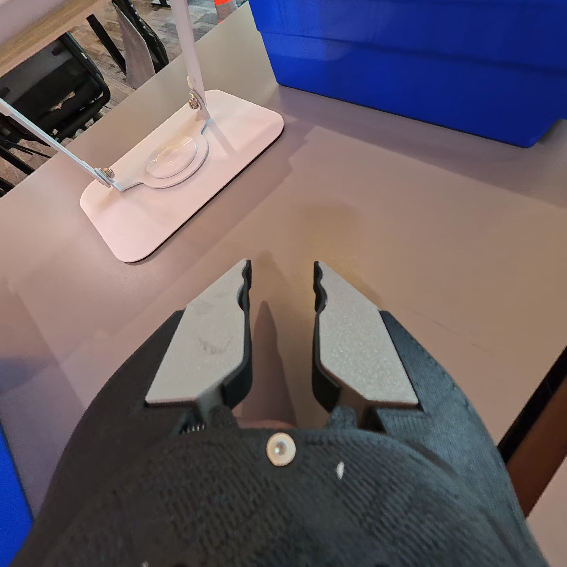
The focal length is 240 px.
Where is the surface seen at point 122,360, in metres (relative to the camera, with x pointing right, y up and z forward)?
(-0.128, -0.061, 0.189)

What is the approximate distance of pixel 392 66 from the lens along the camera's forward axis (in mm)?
188

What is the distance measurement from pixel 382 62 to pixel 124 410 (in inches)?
10.80

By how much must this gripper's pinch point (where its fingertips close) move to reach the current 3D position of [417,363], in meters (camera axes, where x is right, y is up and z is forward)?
(0.041, -0.039, -0.080)

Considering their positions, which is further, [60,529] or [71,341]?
[71,341]

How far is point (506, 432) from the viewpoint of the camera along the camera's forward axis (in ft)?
0.388

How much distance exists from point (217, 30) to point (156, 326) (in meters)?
0.499

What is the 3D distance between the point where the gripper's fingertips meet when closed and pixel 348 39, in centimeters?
19.6

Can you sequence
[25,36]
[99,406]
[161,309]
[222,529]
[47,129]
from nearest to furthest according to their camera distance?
[222,529] → [99,406] → [25,36] → [161,309] → [47,129]

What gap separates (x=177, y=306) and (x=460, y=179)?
241 millimetres

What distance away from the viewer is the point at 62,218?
28.9 cm

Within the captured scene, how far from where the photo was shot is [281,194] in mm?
218

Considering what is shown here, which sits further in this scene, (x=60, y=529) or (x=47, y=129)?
(x=47, y=129)

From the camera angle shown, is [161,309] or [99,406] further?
[161,309]

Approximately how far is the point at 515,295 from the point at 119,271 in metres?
0.308

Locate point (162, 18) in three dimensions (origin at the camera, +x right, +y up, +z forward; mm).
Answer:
(-1440, 3163, 2839)

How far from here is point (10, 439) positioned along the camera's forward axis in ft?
0.604

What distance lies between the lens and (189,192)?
0.802ft

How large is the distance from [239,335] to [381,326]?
5.1 cm

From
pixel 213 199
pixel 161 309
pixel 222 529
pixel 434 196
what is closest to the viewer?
pixel 222 529

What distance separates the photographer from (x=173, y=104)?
0.333 m

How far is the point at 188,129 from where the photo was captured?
0.284 meters

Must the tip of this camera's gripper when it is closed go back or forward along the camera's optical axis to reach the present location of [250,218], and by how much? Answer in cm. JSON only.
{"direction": "forward", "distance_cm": 6.3}

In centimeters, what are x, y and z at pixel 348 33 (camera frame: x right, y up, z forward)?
(5.2, 20.0, 19.1)

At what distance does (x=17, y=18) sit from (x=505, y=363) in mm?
296

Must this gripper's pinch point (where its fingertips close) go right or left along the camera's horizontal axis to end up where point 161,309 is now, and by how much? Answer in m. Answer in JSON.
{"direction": "left", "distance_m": 0.102}

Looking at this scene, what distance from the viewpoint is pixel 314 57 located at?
226 millimetres
